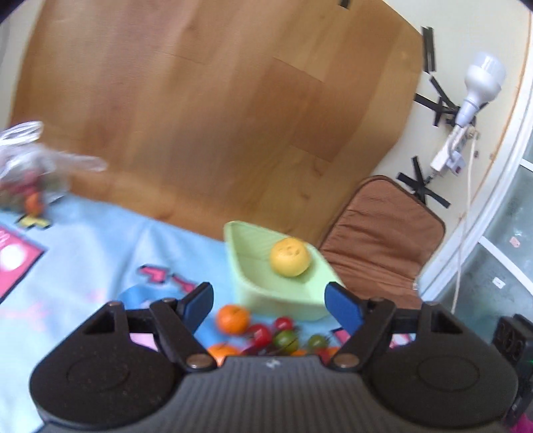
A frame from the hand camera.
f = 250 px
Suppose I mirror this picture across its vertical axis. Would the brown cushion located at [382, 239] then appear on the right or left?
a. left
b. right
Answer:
a.
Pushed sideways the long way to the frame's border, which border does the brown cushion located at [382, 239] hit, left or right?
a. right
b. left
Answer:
b.
